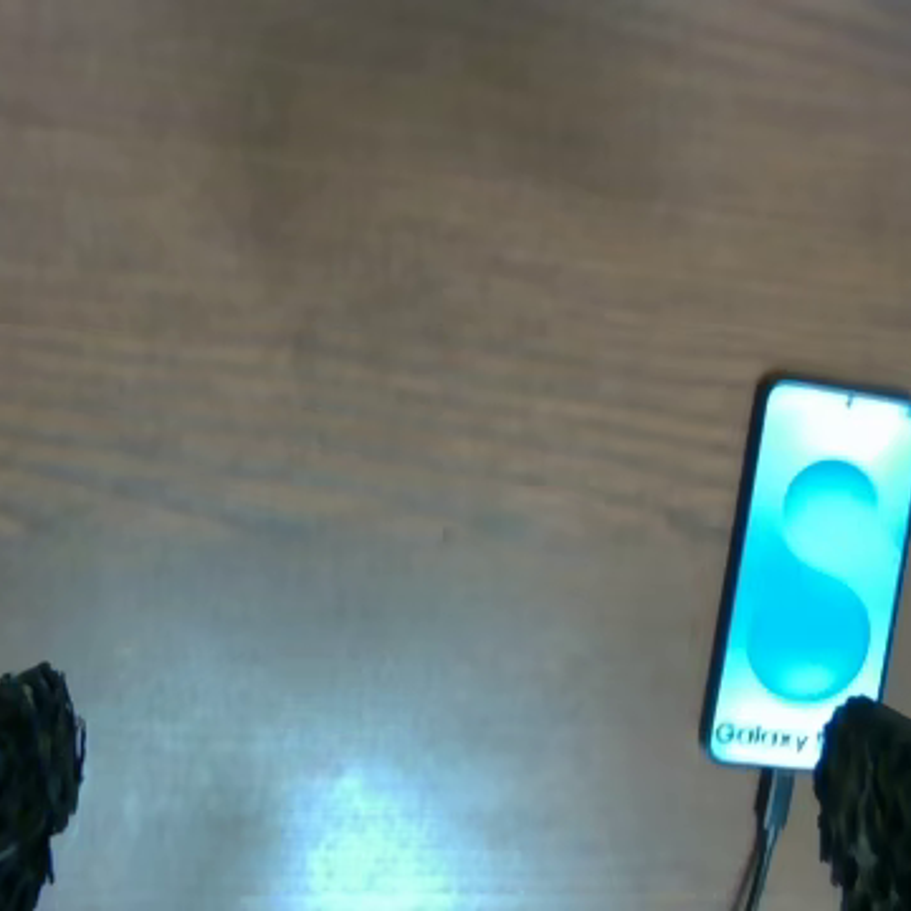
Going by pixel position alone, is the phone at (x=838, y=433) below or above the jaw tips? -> The phone at (x=838, y=433) appears above the jaw tips in the photo.
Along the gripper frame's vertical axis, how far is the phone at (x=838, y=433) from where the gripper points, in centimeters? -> It's 6.7cm down in the gripper's frame.
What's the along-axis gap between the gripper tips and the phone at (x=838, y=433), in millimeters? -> Still 234mm.
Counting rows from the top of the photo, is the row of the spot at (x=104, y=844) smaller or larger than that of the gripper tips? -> The row number is larger for the spot at (x=104, y=844).
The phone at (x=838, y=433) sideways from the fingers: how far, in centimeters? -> 15.9cm right, roughly.
